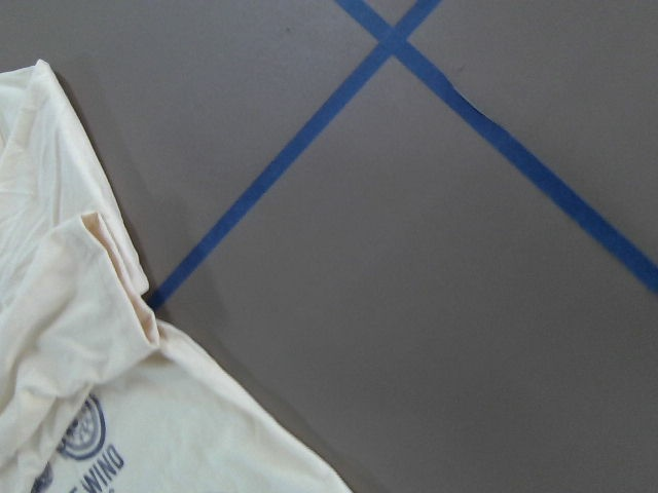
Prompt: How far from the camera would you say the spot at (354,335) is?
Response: About 25.8 centimeters

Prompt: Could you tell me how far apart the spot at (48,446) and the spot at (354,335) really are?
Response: About 22.6 centimeters

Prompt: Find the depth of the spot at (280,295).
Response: About 27.1 centimeters

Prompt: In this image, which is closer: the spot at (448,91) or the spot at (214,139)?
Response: The spot at (448,91)

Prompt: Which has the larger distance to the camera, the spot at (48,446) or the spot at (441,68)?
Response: The spot at (48,446)

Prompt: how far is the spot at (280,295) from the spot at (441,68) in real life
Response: About 15.0 centimeters

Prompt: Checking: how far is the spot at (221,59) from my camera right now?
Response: About 28.5 centimeters

